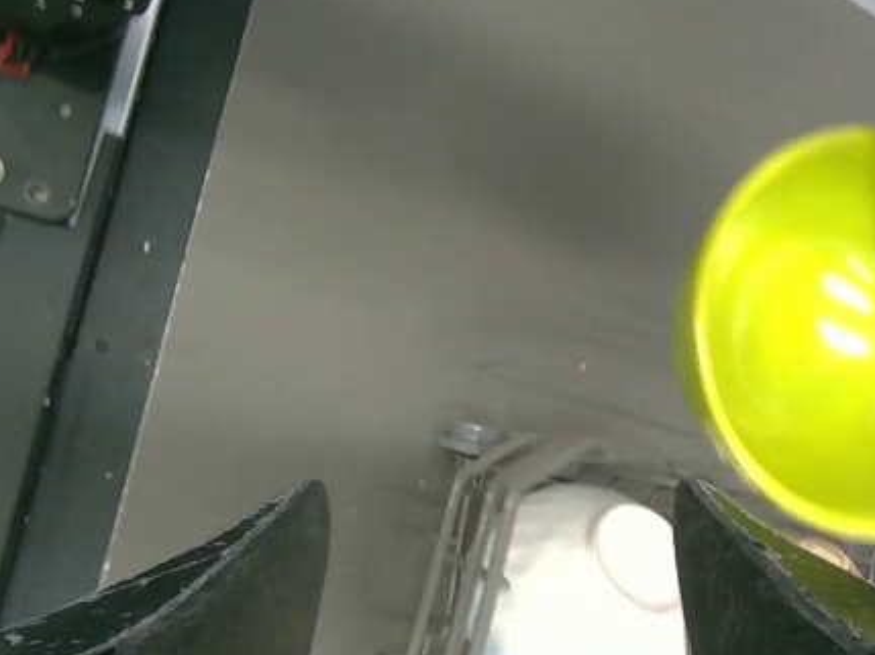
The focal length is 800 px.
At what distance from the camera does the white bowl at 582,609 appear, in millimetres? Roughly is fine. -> 336
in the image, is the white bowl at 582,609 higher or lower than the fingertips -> lower
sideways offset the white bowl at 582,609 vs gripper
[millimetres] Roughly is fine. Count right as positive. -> 30
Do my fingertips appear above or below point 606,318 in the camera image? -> below
